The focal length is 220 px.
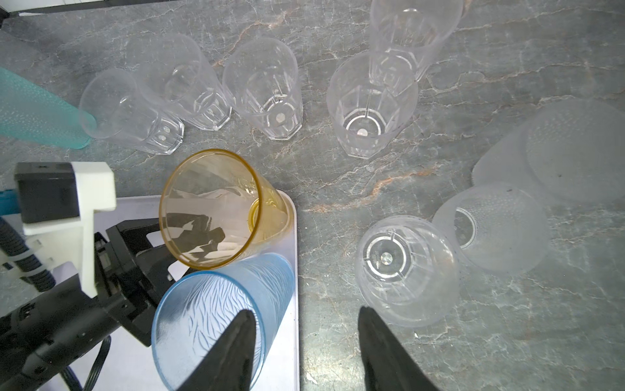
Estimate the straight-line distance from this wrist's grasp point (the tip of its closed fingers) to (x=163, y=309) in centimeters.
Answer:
12.1

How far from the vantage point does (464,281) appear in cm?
25.1

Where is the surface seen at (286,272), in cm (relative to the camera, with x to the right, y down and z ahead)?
(-2.2, 8.7, 25.8)

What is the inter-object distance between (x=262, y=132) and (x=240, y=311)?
258mm

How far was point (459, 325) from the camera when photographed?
0.805 ft

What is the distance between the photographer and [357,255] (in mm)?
272

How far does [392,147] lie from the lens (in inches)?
11.24

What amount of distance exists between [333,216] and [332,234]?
0.02 m

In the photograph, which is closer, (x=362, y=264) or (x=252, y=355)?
(x=252, y=355)

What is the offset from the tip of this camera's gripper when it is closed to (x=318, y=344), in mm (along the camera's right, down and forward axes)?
(18, 121, 172)

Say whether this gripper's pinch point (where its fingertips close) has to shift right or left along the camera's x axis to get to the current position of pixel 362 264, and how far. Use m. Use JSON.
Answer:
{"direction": "right", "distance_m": 0.071}

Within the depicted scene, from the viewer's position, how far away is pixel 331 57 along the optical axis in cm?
31.8

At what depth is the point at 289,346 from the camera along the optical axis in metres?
0.27

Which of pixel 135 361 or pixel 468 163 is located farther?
pixel 135 361

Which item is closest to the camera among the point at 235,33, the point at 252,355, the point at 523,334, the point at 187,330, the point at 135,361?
the point at 252,355

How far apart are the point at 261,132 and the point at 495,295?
0.34m

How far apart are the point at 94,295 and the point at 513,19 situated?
526 millimetres

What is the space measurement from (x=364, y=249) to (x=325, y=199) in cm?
7.7

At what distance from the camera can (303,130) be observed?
0.31 metres

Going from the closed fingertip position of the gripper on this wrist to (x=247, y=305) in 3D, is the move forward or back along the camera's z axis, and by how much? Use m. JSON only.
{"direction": "forward", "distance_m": 0.083}

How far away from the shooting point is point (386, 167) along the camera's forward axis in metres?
0.28

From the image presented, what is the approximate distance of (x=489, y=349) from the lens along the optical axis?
23.7 centimetres

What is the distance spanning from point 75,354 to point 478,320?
380 mm

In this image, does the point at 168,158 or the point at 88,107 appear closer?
the point at 88,107

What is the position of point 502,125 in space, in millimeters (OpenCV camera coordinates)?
(241, -79, 267)

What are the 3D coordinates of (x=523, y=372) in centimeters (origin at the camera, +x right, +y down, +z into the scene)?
(23.0, 17.5, 22.9)

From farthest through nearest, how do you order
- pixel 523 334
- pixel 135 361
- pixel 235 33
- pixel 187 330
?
pixel 235 33, pixel 135 361, pixel 523 334, pixel 187 330
